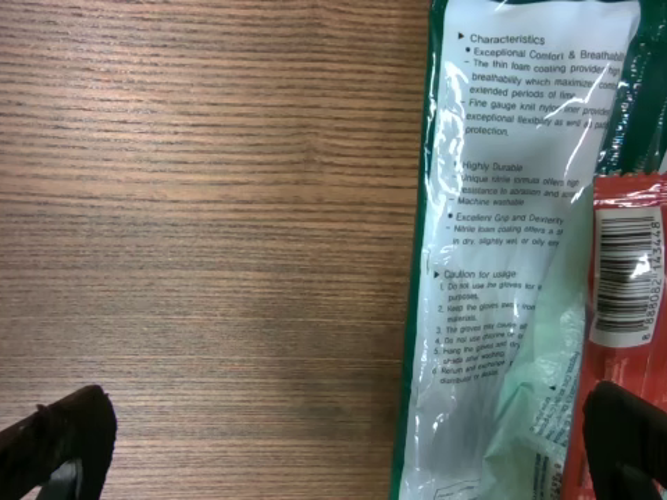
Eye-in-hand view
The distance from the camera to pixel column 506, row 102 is 12.3 centimetres.
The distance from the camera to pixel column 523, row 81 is 12.2 centimetres.
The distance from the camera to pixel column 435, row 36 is 12.4 centimetres.
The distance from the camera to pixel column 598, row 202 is 9.6 centimetres.
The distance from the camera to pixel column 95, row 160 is 14.2 centimetres.
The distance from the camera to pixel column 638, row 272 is 9.7 centimetres.
